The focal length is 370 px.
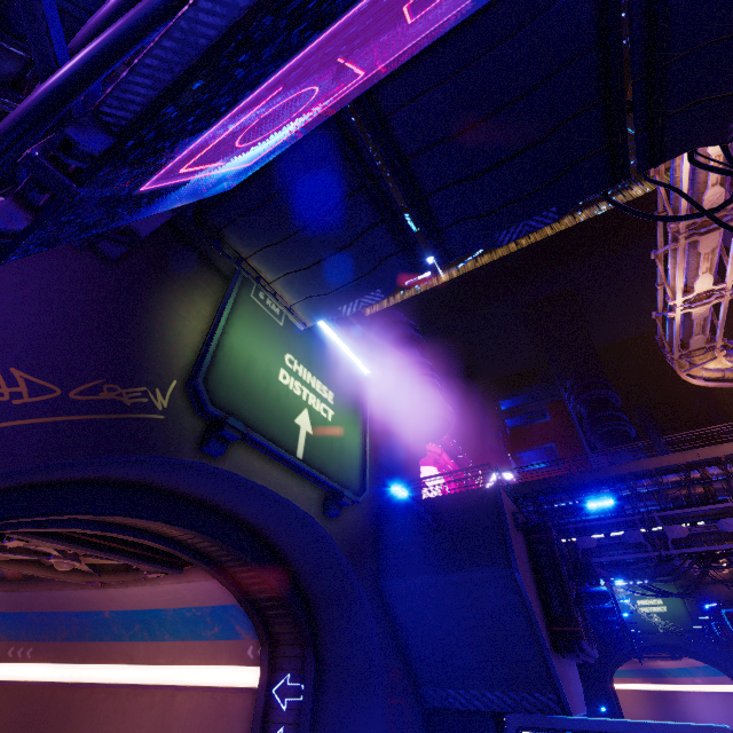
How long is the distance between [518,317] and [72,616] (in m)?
80.3

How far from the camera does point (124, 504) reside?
367 inches

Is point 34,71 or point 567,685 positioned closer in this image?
point 34,71

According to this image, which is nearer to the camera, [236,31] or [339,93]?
[236,31]

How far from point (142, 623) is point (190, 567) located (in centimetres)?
494

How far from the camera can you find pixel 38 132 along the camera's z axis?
1978 millimetres

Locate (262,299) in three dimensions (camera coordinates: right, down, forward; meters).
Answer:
(-3.37, -2.18, 11.91)

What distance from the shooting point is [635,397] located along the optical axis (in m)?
75.2

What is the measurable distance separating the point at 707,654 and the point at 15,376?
65.9 meters

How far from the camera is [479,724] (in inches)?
492

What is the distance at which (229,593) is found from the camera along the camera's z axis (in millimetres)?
14664

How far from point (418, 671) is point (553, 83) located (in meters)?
17.4

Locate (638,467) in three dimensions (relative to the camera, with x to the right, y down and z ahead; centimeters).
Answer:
(1756, 654, 2366)

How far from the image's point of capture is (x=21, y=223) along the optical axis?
2.82 m

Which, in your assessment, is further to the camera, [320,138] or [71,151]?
[320,138]

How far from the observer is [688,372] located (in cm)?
2481

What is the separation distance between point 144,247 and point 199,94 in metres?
8.28

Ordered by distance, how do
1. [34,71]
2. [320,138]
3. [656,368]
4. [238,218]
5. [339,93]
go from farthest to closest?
[656,368]
[238,218]
[320,138]
[339,93]
[34,71]

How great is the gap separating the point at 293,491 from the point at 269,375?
3.63 m

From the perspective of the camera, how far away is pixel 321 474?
11.3 m

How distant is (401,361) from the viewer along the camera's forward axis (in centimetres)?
1895

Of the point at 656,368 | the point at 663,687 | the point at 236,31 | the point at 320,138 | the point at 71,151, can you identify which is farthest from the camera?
the point at 656,368

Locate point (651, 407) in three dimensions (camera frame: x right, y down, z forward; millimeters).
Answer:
(56495, 8071, 72750)
